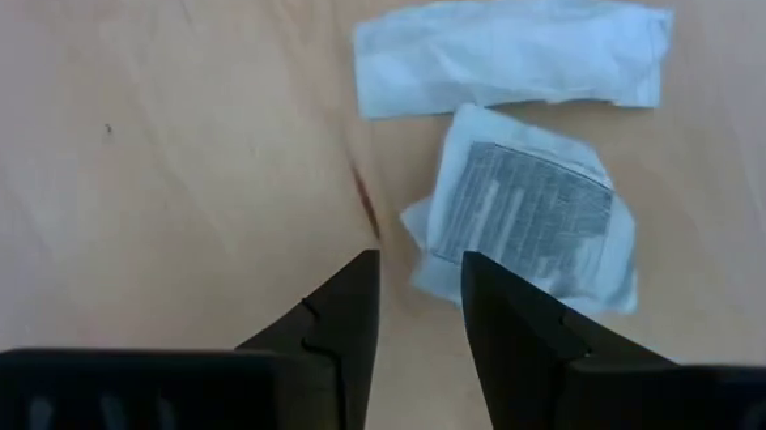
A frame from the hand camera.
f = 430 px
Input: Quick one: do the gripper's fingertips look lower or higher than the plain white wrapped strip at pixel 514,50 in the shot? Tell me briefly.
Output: The gripper's fingertips are lower in the shot.
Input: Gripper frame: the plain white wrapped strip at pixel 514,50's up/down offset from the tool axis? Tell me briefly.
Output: 2.1 inches up in the wrist view.
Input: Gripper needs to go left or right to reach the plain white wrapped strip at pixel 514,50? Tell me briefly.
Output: Right for the plain white wrapped strip at pixel 514,50.
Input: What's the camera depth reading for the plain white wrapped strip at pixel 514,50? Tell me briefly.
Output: It's about 4.8 inches away.
